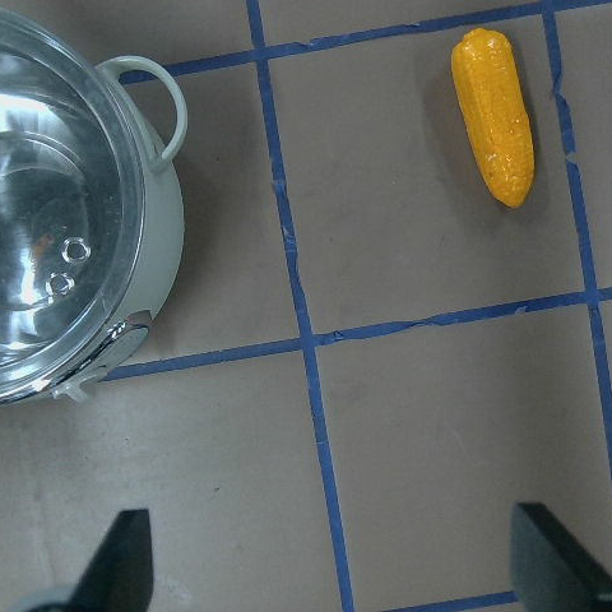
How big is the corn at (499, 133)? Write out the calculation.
True size ~ 13.8 cm
Edge pixels: (474, 29), (517, 206)
Size in pixels = sqrt((517 - 474)**2 + (206 - 29)**2) = 182 px
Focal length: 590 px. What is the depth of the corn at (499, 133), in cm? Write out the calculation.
Depth = focal length * true size / size in pixels = 590 * 13.8 / 182 = 44.7 cm
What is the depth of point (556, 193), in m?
0.478
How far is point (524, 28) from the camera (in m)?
0.474
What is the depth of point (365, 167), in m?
0.479
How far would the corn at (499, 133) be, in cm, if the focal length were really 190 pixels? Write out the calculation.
Depth = focal length * true size / size in pixels = 190 * 13.8 / 182 = 14.4 cm
